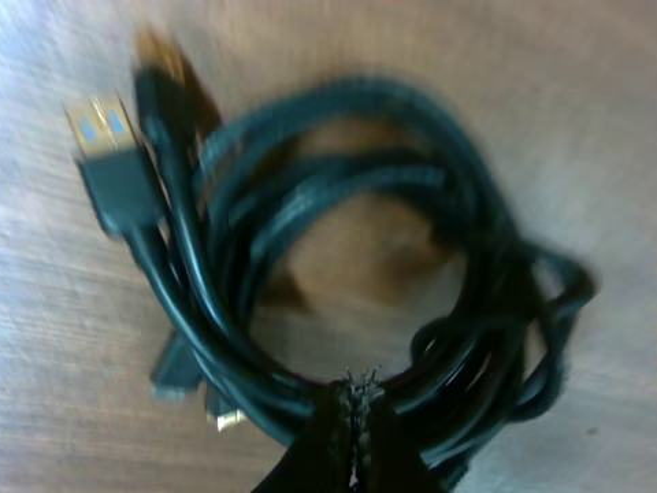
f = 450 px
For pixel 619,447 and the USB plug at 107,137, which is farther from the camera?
Pixel 619,447, I'd say.
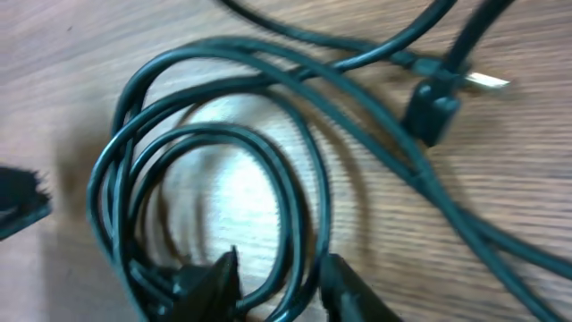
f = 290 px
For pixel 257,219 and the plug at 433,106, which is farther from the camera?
Pixel 257,219, I'd say.
